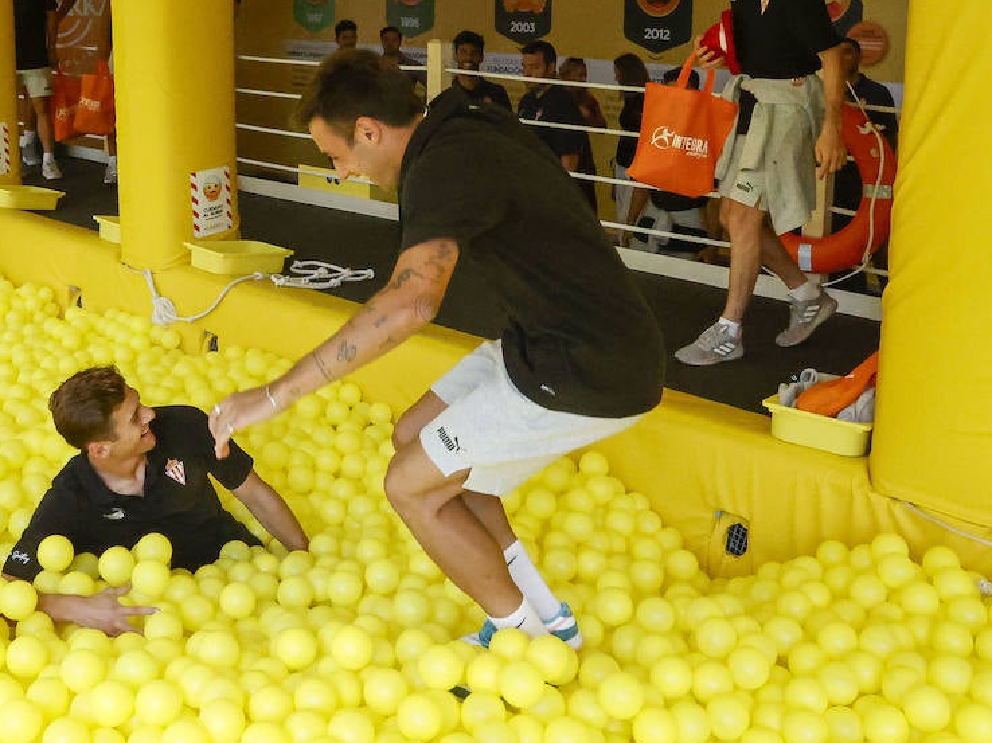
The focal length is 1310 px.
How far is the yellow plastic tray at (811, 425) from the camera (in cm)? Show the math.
Edge pixels: (763, 404), (870, 435)
True size ≈ 31.3 cm
Apparent size = √((870 - 763)² + (435 - 404)²) = 111 px
Distance = focal length · true size / apparent size = 1310 · 31.3 / 111 = 369.4 cm
